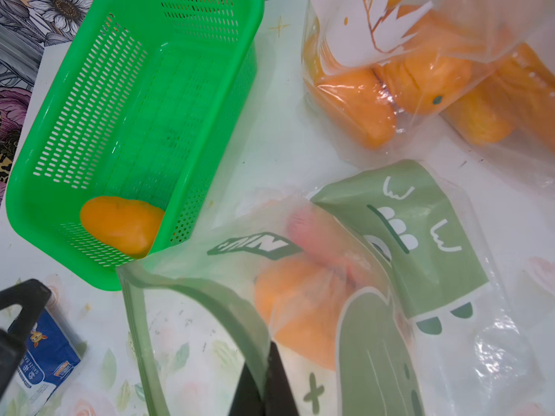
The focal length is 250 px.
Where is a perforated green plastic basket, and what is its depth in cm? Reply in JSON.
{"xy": [38, 162], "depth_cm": 33.2}
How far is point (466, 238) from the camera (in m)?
0.231
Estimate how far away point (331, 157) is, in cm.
31.0
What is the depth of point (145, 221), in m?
0.296
